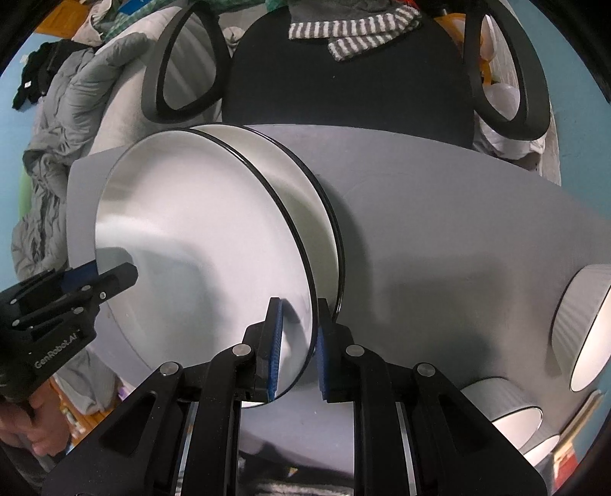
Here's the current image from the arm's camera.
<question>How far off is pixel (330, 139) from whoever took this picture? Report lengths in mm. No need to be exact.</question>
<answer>approximately 136 mm</answer>
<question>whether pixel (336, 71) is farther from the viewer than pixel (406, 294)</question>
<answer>yes</answer>
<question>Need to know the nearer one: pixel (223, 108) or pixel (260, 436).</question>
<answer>pixel (260, 436)</answer>
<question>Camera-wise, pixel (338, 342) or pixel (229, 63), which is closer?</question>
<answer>pixel (338, 342)</answer>
